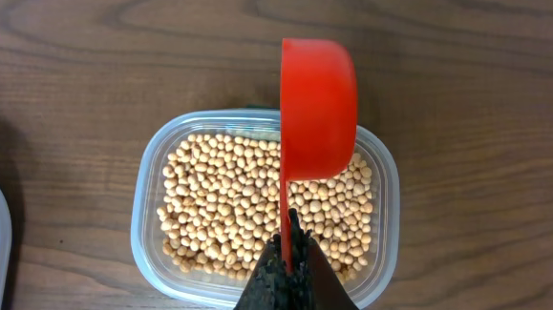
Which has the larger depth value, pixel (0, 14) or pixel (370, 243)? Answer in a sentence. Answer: Depth comparison of pixel (0, 14) and pixel (370, 243): the farther is pixel (0, 14).
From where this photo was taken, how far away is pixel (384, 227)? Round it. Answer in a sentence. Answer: By my estimate, pixel (384, 227) is 19 cm from the camera.
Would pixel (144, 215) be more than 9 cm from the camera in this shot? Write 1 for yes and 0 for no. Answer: 1
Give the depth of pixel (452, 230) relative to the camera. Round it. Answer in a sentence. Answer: By my estimate, pixel (452, 230) is 24 cm from the camera.
